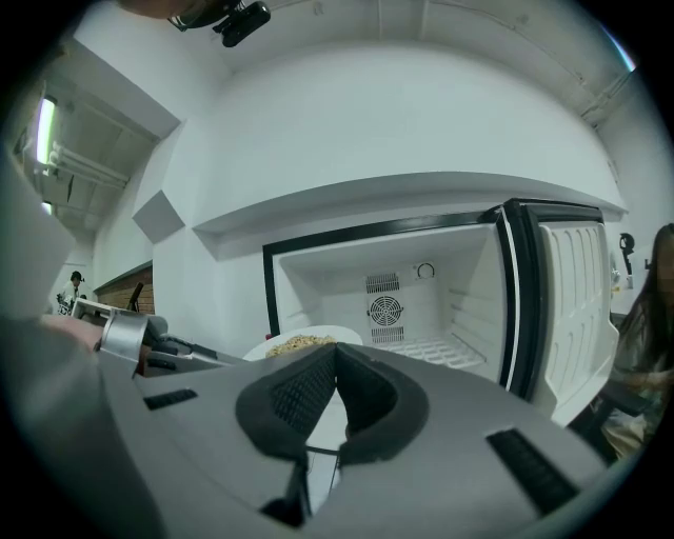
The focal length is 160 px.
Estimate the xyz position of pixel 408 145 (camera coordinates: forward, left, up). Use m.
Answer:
(0.444, -0.243, 0.419)

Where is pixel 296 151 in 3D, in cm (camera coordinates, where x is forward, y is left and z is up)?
(50.1, 15.2, 42.8)

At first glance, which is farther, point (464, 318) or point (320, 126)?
point (320, 126)

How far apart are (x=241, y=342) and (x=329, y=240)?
28.97 inches

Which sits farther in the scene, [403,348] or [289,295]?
[403,348]

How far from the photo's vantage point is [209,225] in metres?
0.596

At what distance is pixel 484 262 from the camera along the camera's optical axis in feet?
0.688

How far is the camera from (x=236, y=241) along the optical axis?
700mm

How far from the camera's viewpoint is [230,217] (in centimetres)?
57.3

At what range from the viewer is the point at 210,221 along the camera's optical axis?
1.839 feet

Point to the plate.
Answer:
(340, 334)

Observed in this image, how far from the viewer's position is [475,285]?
241mm

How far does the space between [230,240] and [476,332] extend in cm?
97.2

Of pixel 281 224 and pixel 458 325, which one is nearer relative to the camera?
pixel 458 325

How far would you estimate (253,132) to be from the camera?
1.790 ft

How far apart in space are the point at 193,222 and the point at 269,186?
0.426 m

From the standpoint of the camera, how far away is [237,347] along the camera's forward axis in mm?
659

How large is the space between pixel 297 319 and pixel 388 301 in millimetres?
237
